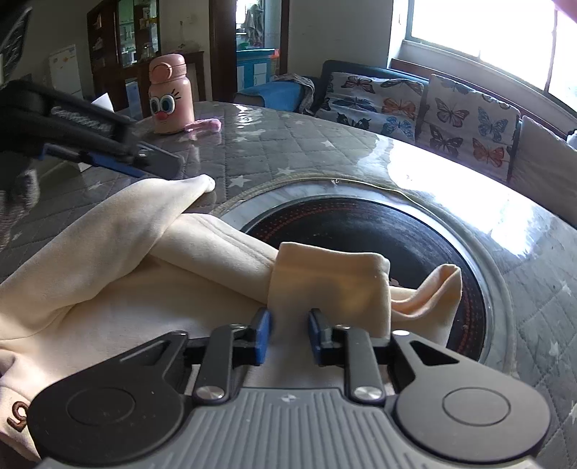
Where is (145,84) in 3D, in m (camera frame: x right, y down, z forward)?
(-1.416, -1.642, 1.995)

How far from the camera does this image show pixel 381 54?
1396 millimetres

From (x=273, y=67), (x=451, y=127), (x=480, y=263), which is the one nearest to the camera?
(x=480, y=263)

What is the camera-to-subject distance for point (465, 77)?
1513mm

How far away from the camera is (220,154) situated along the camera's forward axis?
1.190 ft

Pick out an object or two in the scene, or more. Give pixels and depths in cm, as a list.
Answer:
- cream garment [119,260]: 16.7 cm

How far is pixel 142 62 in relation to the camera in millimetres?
1721

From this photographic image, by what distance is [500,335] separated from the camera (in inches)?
6.56

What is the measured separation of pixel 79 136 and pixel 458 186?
43.0 cm

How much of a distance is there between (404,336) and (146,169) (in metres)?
0.16

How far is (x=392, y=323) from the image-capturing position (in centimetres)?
16.4

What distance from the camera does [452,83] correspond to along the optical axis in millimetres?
1125

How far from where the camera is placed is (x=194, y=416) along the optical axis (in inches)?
1.82

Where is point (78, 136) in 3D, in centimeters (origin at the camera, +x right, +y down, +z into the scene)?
(-9.9, -5.3, 8.8)

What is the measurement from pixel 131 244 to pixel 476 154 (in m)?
1.66

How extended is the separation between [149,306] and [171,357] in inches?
4.75

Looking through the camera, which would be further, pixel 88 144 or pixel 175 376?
pixel 88 144

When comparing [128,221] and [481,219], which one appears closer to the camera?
[128,221]
